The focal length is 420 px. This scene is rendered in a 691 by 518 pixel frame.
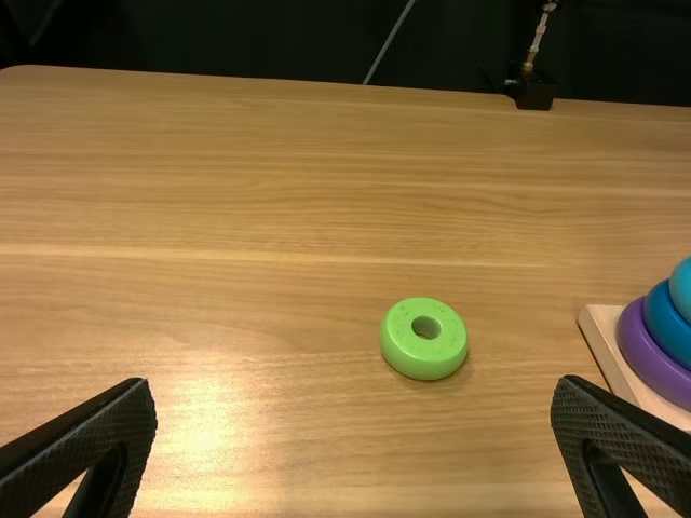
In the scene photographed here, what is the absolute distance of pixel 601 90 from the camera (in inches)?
27.56

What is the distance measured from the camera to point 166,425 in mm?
212

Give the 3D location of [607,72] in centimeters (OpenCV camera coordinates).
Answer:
(42.2, -30.1, 68.3)

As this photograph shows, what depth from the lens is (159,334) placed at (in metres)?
0.253

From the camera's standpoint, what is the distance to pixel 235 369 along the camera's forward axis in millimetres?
239

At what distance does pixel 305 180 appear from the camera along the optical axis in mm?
389

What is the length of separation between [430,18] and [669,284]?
51.8 cm

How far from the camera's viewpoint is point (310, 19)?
58.3 centimetres

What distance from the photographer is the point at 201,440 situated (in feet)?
0.682

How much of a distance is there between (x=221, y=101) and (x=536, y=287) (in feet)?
1.330

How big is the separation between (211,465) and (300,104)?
426 millimetres

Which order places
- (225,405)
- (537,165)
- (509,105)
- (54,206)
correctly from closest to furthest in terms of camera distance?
(225,405) < (54,206) < (537,165) < (509,105)

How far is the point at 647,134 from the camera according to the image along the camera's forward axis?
530 mm

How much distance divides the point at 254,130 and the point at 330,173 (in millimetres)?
117

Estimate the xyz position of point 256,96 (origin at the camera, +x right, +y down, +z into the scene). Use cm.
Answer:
(-11.5, -20.0, 52.4)

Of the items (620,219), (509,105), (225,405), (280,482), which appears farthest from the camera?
(509,105)

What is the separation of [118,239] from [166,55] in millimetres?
410

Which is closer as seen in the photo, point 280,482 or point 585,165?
point 280,482

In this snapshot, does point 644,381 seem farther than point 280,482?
Yes

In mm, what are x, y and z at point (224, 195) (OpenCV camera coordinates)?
(-107, -53, 362)

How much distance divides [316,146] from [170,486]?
0.336 m

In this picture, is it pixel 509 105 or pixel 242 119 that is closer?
pixel 242 119

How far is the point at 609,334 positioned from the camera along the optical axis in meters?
0.254
